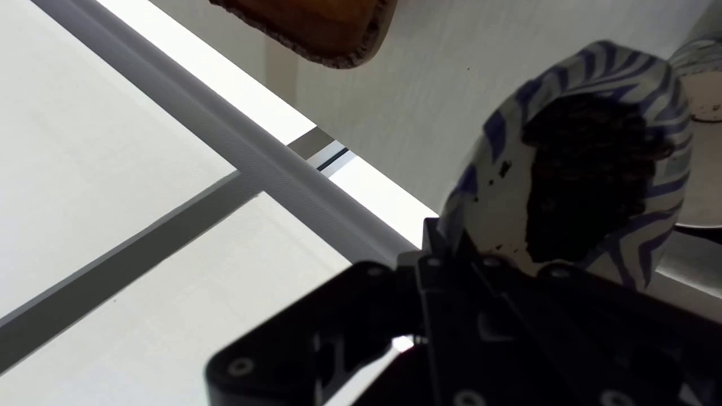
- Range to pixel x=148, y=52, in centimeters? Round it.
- About 72 cm
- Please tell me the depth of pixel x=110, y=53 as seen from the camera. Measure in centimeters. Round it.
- About 71 cm
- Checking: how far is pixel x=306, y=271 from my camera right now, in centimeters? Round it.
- About 56 cm
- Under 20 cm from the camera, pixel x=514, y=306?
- Yes
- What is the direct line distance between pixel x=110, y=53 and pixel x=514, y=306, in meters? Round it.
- About 0.82 m
